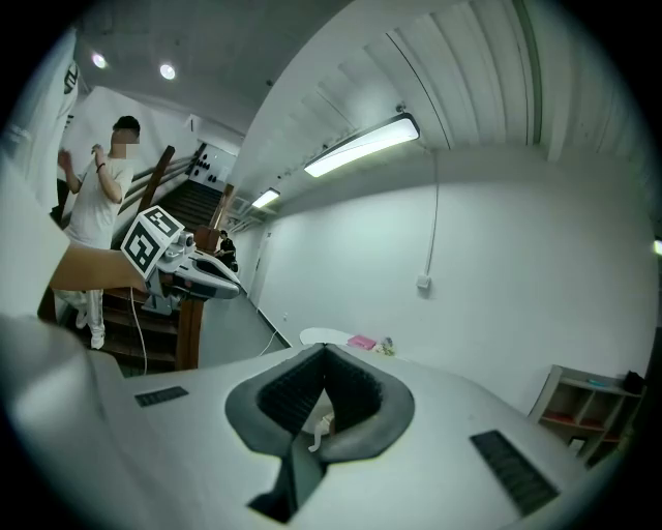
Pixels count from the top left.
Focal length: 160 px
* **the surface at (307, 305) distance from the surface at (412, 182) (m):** 1.72
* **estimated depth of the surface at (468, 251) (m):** 0.82
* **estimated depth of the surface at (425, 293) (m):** 0.98
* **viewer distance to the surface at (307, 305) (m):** 1.85
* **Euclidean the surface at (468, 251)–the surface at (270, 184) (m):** 2.95
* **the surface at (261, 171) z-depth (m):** 2.13
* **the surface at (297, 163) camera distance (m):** 1.84
